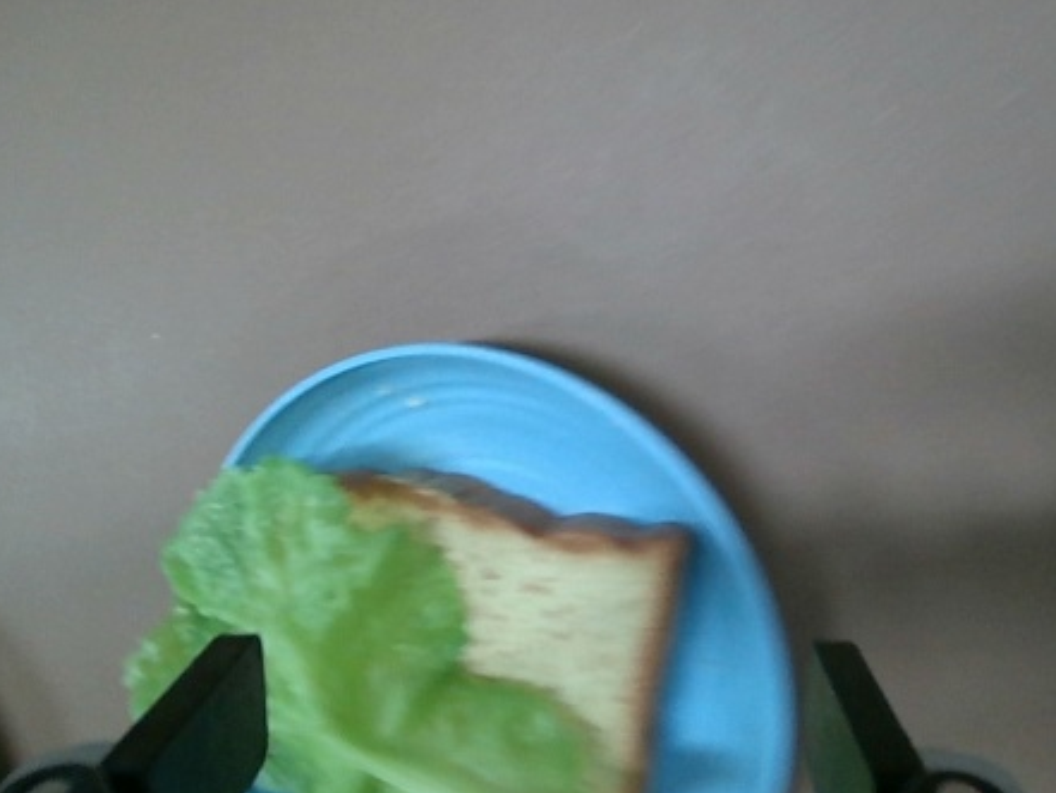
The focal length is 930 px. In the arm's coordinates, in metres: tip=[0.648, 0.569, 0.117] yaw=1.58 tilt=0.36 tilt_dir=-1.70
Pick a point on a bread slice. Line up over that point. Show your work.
Bread slice: at (571, 597)
Going straight down, the gripper lands at: (692, 515)
Gap right in the picture ≈ -0.035 m
Gap up in the picture ≈ -0.026 m
Picture right, in the arm's axes = (cos(yaw), sin(yaw)) = (cos(1.58), sin(1.58)) = (-0.009, 1.000)
Picture up, in the arm's axes = (-sin(yaw), cos(yaw)) = (-1.000, -0.009)
Move = gap right * picture right + gap up * picture up = -0.035 * (-0.009, 1.000) + (-0.026) * (-1.000, -0.009) = (0.026, -0.035) m
Goal = tip + move = (0.648, 0.569) + (0.026, -0.035) = (0.674, 0.534) m
Distance to move = sqrt(0.026^2 + (-0.035)^2) = 0.044 m
Lined up already (within 0.02 m)? 0.044 >= 0.02, so no
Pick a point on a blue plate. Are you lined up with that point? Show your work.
Blue plate: at (501, 418)
Going straight down, the gripper lands at: (692, 515)
Gap right in the picture ≈ -0.061 m
Gap up in the picture ≈ 0.024 m
Picture right, in the arm's axes = (cos(yaw), sin(yaw)) = (cos(1.58), sin(1.58)) = (-0.009, 1.000)
Picture up, in the arm's axes = (-sin(yaw), cos(yaw)) = (-1.000, -0.009)
Move = gap right * picture right + gap up * picture up = -0.061 * (-0.009, 1.000) + 0.024 * (-1.000, -0.009) = (-0.023, -0.061) m
Goal = tip + move = (0.648, 0.569) + (-0.023, -0.061) = (0.625, 0.508) m
Distance to move = sqrt((-0.023)^2 + (-0.061)^2) = 0.065 m
Lined up (within 0.02 m)? 0.065 >= 0.02, so no
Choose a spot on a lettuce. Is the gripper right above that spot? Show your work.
Lettuce: at (475, 770)
Going straight down, the gripper lands at: (692, 515)
Gap right in the picture ≈ -0.057 m
Gap up in the picture ≈ -0.071 m
Picture right, in the arm's axes = (cos(yaw), sin(yaw)) = (cos(1.58), sin(1.58)) = (-0.009, 1.000)
Picture up, in the arm's axes = (-sin(yaw), cos(yaw)) = (-1.000, -0.009)
Move = gap right * picture right + gap up * picture up = -0.057 * (-0.009, 1.000) + (-0.071) * (-1.000, -0.009) = (0.072, -0.056) m
Goal = tip + move = (0.648, 0.569) + (0.072, -0.056) = (0.720, 0.513) m
Distance to move = sqrt(0.072^2 + (-0.056)^2) = 0.091 m
Lined up (within 0.02 m)? 0.091 >= 0.02, so no
